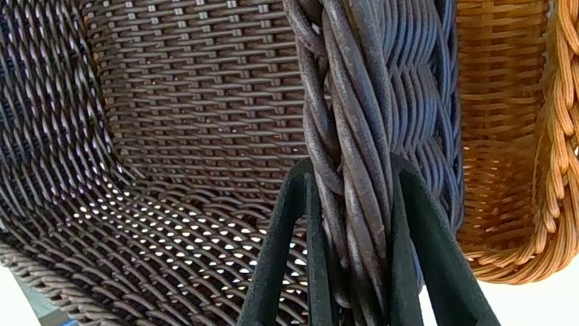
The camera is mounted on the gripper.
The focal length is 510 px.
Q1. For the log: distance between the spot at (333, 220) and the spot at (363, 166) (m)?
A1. ~0.015m.

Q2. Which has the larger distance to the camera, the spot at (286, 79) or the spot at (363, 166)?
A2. The spot at (286, 79).

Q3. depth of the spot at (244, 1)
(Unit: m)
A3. ~0.274m.

